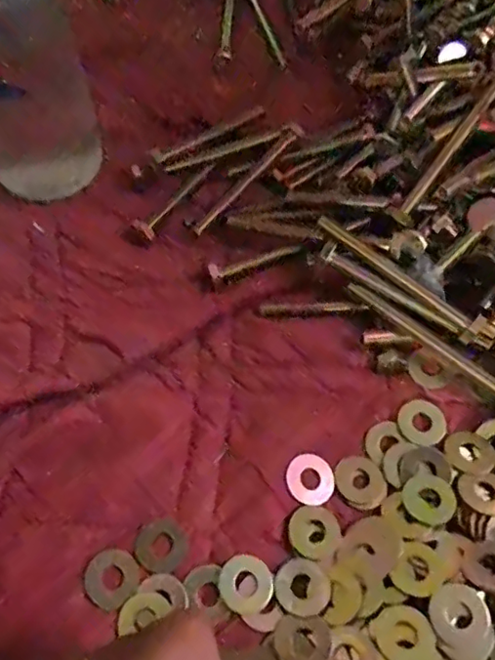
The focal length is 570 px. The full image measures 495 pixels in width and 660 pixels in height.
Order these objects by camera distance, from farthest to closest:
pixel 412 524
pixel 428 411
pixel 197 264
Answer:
pixel 197 264
pixel 428 411
pixel 412 524

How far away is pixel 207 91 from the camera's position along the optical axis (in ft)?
1.410

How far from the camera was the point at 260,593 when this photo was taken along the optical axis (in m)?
0.261

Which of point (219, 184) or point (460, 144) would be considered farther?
point (219, 184)

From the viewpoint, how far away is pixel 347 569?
26.6 cm

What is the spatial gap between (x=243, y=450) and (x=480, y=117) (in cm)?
22.7

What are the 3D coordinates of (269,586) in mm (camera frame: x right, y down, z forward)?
(10, 117, 263)

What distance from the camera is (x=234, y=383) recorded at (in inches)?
12.43

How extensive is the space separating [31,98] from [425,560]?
0.325 m

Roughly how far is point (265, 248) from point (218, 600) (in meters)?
0.196

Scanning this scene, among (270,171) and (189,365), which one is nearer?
(189,365)

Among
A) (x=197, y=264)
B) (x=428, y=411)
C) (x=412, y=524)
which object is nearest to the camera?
(x=412, y=524)

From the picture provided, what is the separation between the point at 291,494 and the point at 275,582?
41mm

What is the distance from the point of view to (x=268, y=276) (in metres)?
0.342

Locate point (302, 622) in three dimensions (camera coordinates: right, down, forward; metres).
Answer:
(0.024, 0.129, 0.256)

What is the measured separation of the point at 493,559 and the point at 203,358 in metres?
0.171

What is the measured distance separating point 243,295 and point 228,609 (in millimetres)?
167

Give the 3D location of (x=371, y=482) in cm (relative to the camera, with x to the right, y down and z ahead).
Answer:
(6.2, 7.7, 29.2)

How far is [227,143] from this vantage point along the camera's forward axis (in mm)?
382

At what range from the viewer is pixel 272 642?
0.252 meters

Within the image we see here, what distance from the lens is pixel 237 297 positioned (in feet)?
1.110

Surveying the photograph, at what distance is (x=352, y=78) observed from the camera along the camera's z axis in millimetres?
414

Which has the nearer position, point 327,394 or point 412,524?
point 412,524
